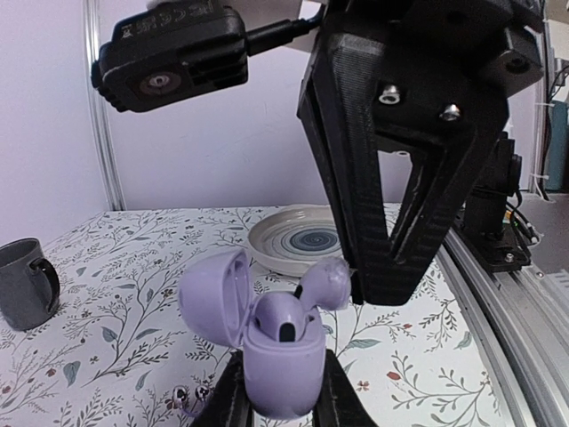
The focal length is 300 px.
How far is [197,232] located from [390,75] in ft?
1.543

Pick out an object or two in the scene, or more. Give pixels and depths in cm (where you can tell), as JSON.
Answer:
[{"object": "case", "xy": [283, 356], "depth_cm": 6.0}, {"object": "mug", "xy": [25, 285], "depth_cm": 24.5}, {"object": "plate", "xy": [263, 249]}, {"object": "seated bud", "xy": [283, 322], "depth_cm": 6.5}]

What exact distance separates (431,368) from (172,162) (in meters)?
0.639

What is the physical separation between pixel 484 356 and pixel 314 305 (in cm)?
21.3

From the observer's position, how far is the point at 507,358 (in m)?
0.197

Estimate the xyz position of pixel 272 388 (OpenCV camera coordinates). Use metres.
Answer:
(-0.002, 0.040, 0.060)

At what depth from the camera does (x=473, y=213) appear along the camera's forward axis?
0.360 m

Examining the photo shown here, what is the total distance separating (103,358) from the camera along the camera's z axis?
228 mm

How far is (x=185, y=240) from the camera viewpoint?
0.475 meters

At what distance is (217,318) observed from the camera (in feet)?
0.205

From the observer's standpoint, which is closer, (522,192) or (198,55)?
(198,55)

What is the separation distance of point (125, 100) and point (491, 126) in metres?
0.125

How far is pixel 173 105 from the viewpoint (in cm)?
61.4

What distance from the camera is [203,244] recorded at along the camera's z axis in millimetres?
459

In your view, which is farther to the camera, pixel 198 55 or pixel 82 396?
pixel 82 396

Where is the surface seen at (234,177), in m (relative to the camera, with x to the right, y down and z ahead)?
(-0.103, -0.069, 0.647)

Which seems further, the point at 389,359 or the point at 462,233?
the point at 462,233

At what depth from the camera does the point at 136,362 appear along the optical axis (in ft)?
0.742
